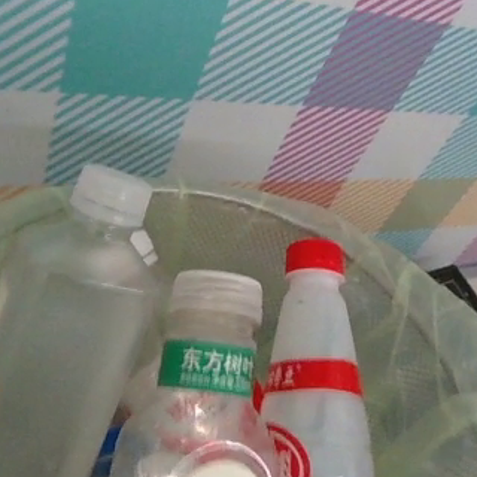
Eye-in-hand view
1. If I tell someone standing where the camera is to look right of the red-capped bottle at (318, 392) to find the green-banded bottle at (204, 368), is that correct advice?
No
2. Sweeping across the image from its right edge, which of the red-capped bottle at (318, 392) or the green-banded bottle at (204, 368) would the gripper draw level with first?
The red-capped bottle
